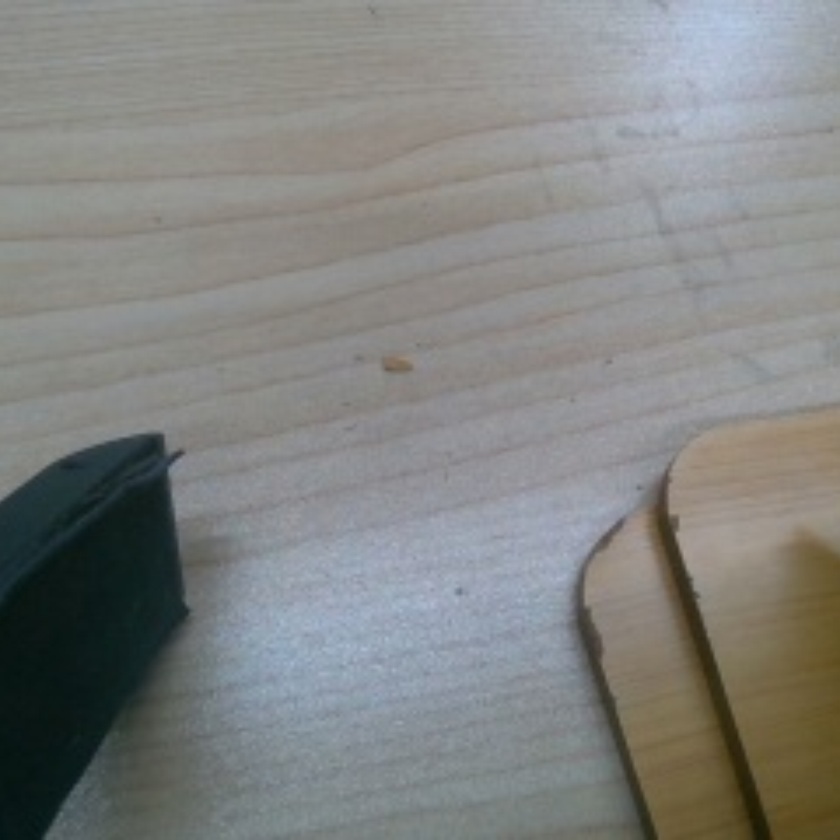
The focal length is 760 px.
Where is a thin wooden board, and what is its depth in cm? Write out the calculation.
Location: (638, 638)
Edges: (607, 700), (701, 672)
Span in pixels = sqrt((701 - 607)^2 + (700 - 672)^2) = 98 px
True span: about 1.2 cm
Depth = focal length * true span / span in pixels = 760 * 1.2 / 98 = 9.3 cm
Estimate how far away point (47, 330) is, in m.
0.12
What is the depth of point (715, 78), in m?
0.16
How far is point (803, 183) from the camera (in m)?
0.14
